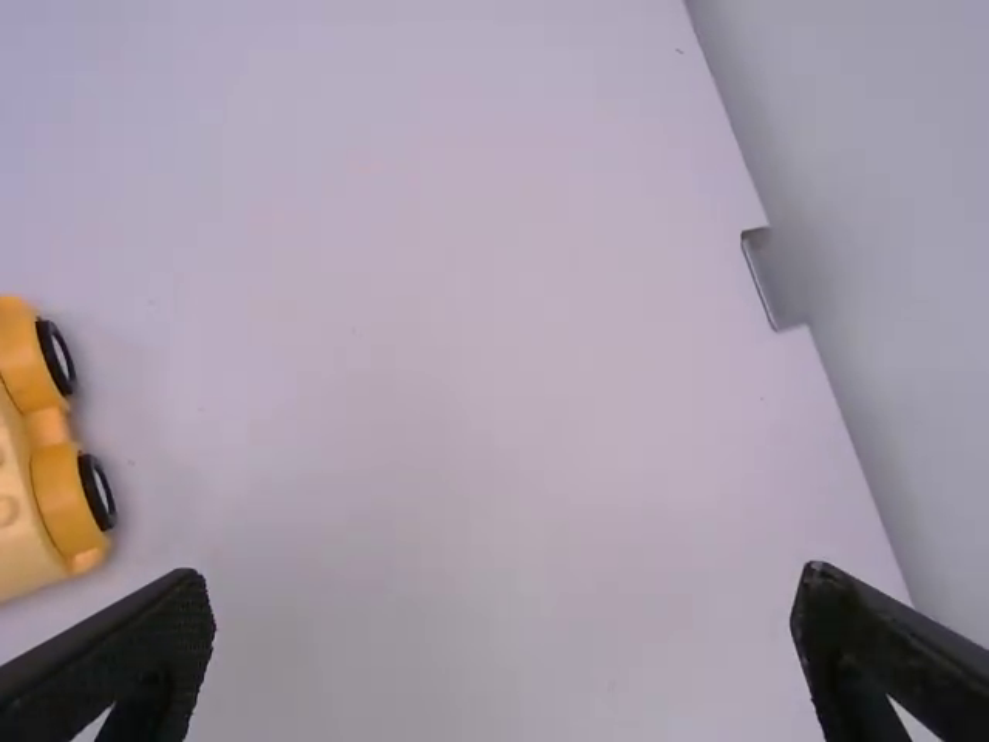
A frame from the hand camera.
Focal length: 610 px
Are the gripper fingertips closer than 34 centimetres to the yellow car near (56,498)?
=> yes
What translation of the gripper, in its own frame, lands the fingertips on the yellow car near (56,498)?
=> 13.5 centimetres left, 4.0 centimetres down, 7.8 centimetres forward
